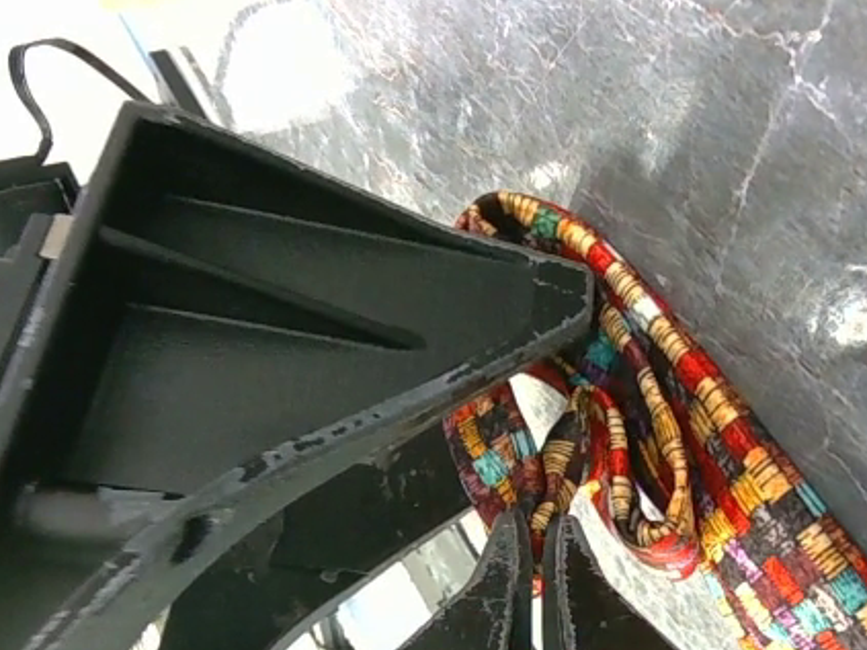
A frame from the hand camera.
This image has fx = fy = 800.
How far are the fingers' ends from the fabric at (654, 429)?

1 inch

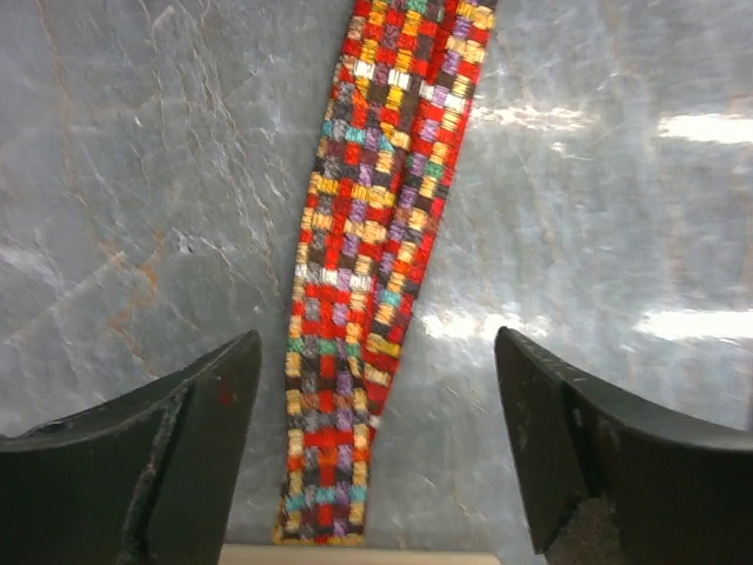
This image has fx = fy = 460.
How far are the fingers' ends from the fabric at (408, 67)?
Options: 2 inches | 4 inches

4 inches

